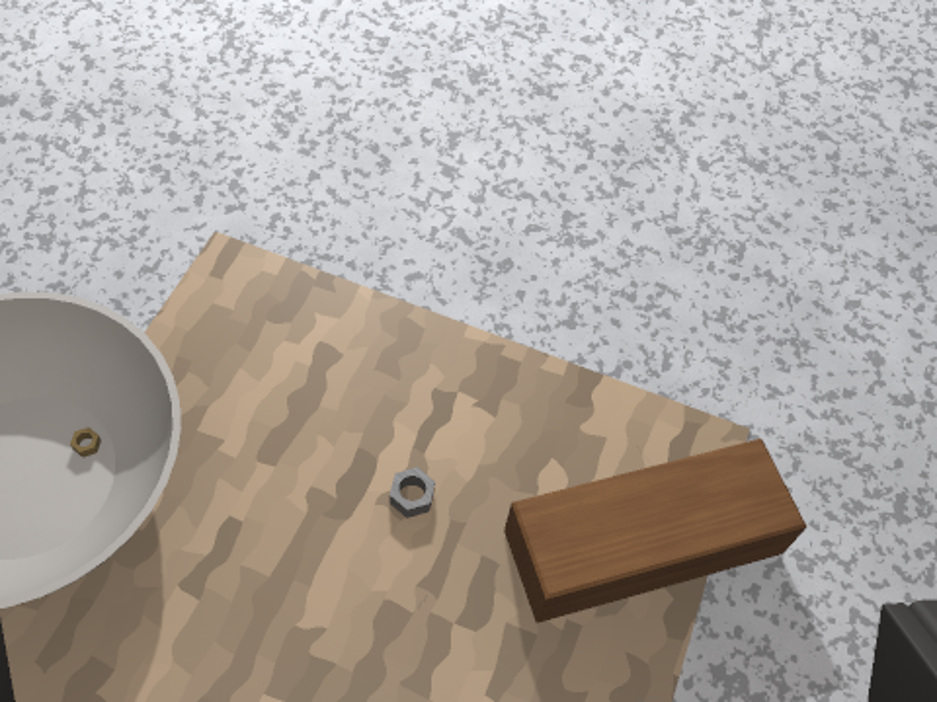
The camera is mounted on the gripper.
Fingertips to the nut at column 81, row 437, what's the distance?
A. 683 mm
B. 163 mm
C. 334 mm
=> C
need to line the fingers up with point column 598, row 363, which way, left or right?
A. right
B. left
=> A
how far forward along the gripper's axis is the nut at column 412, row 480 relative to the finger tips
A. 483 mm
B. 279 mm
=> B
